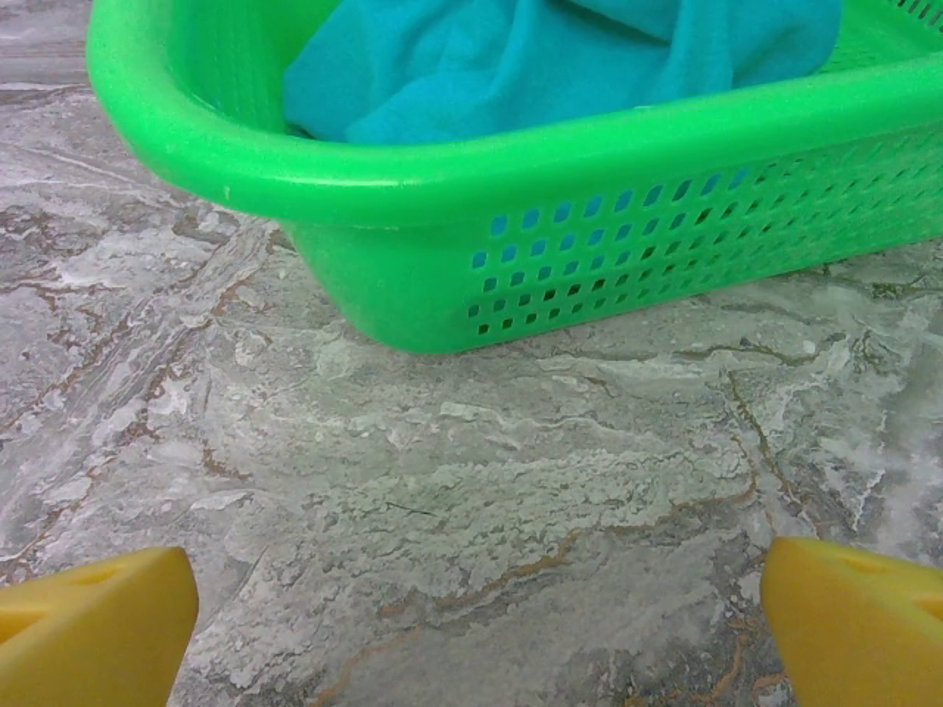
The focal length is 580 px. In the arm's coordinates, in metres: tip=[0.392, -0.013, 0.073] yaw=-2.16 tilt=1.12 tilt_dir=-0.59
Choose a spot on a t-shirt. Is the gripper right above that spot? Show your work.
T-shirt: pixel (562, 59)
Spot straight below the gripper: (479, 648)
Error right in the image ≈ 0.026 m
Error up in the image ≈ 0.135 m
Image right, in the arm's axes = (cos(yaw), sin(yaw)) = (cos(-2.16), sin(-2.16)) = (-0.556, -0.831)
Image up, in the arm's axes = (-sin(yaw), cos(yaw)) = (0.831, -0.556)
Move = error right · image right + error up · image up = 0.026 · (-0.556, -0.831) + 0.135 · (0.831, -0.556) = (0.098, -0.097) m
New position = tip + move = (0.392, -0.013) + (0.098, -0.097) = (0.490, -0.110) m
Distance to move = √(0.098² + (-0.097)²) = 0.138 m
Lined up (within 0.02 m)? 0.138 ≥ 0.02, so no
